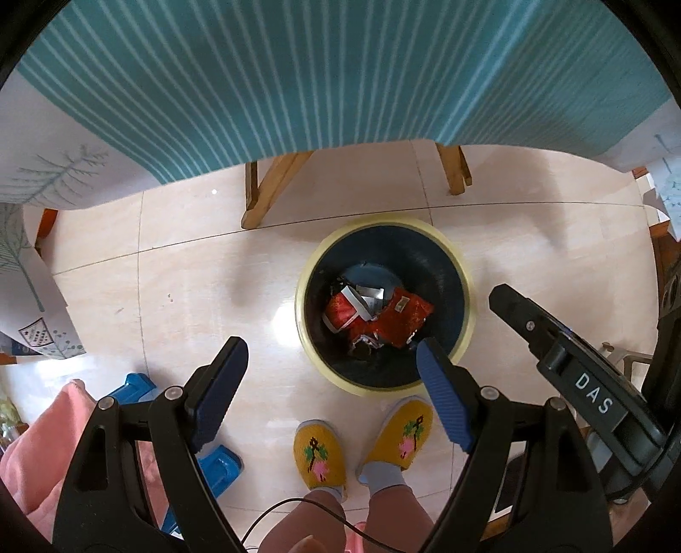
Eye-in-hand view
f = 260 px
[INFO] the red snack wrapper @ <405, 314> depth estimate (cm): 51.7
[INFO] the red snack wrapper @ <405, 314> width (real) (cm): 8.3
